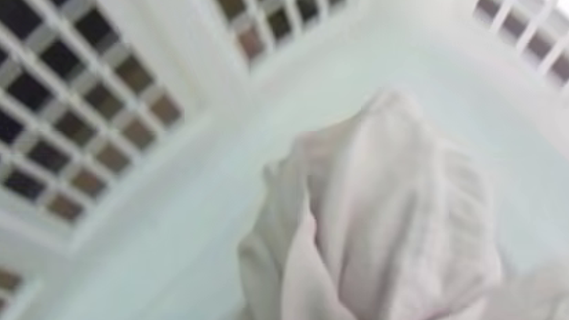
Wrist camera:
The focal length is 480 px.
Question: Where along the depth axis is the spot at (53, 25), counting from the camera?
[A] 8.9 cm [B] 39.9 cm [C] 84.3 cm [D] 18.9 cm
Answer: D

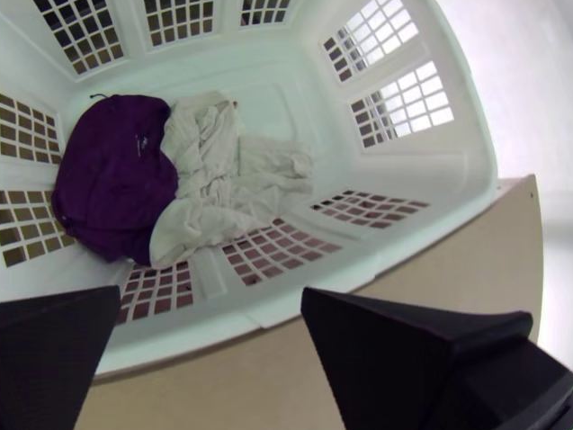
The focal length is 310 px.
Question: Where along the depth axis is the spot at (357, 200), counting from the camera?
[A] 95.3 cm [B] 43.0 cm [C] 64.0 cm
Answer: B

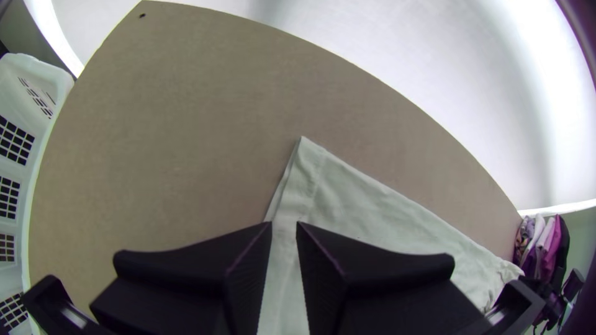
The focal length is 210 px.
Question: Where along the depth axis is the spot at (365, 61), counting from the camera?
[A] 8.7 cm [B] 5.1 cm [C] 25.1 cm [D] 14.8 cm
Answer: C

